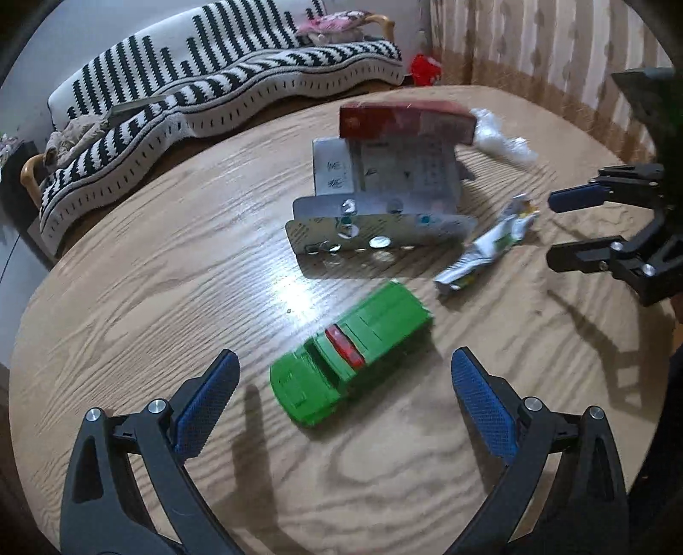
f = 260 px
> Let me check the distance from pixel 408,215 to pixel 190,365. (in inches) Answer in JSON.
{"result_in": 6.0}
> Is it pixel 190,365 or pixel 479,210 that's farther from the camera? Answer in JSON.
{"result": "pixel 479,210"}
> How far off is pixel 255,374 from pixel 494,144? (in inches) Answer in JSON.
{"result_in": 11.8}
> Estimate the distance that separates pixel 479,210 and pixel 264,352. (in inches) Answer in JSON.
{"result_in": 7.2}
> is pixel 494,144 more distant from the lens than pixel 398,290
Answer in JSON.
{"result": true}
> Give me the depth of pixel 255,374. (in inches) Answer in JSON.
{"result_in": 4.8}
> Find the distance between pixel 264,352 and the camera. (in inches) Answer in JSON.
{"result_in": 5.1}
> What's the camera's distance to pixel 408,215? (in inches) Answer in JSON.
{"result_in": 5.5}
